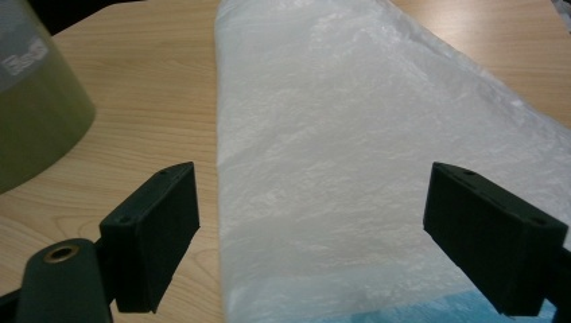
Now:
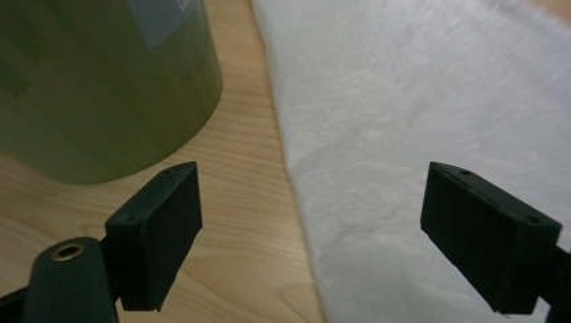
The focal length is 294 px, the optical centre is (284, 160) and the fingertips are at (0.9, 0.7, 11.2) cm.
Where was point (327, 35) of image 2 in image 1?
[268, 65]
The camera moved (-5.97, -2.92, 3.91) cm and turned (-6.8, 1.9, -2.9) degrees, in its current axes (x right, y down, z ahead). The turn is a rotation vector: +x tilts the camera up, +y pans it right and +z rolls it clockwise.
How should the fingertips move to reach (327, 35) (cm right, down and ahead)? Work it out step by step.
Match in image 1: (268, 65)
Lens distortion: small
With the camera's turn undone = (268, 65) rotated by (6.8, -1.9, 2.9) degrees = (263, 23)
Disparity in x = 263 − 327 = -64 px
Pixels from centre = 263 − 284 = -21 px
Depth = (focal length × move right − pixels from centre × move ahead) ÷ disparity = (294 × (-5.97) − (-21) × 3.91) ÷ (-64) = (-1755.18 − (-82.11)) ÷ (-64) = -1673.07 ÷ (-64) = 26.1 cm
Right of the camera = (x − centre x) × depth ÷ focal length = (327 − 284) × 26.1 ÷ 294 = 3.8 cm
Down from the camera = (y − centre y) × depth ÷ focal length = (35 − 160) × 26.1 ÷ 294 = -11.1 cm
Offset = (right, down, depth) − fingertips = (3.8, -11.1, 26.1) − (0.9, 0.7, 11.2) = (2.9, -11.8, 14.9) cm
Is that point where the fingertips would close? no
